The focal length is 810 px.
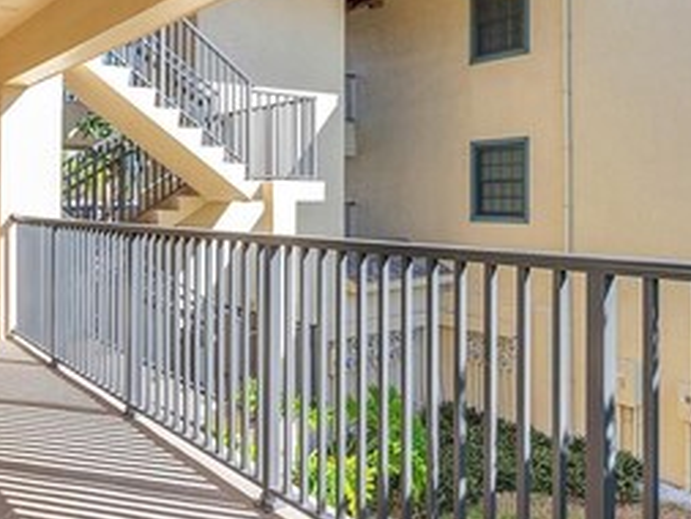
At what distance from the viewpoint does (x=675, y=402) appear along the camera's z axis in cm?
824

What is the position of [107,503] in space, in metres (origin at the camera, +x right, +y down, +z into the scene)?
(-0.84, 0.86, 3.08)

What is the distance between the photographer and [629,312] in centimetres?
804

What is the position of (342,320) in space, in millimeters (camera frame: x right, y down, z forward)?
(2, 183, 2556)

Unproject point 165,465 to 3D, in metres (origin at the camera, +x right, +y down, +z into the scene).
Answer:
(-0.73, 0.84, 3.51)

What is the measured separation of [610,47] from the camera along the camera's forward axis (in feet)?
28.8

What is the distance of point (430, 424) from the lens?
91.7 inches

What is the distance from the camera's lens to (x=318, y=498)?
2869mm

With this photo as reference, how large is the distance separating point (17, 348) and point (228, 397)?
338 centimetres

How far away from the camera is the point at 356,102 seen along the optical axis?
488 inches

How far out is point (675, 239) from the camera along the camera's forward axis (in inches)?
323

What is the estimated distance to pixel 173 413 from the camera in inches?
156

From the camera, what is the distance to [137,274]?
436 centimetres

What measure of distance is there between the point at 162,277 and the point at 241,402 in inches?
43.3

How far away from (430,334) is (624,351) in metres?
6.51

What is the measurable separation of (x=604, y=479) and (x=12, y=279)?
571 cm

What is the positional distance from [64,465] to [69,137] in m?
9.38
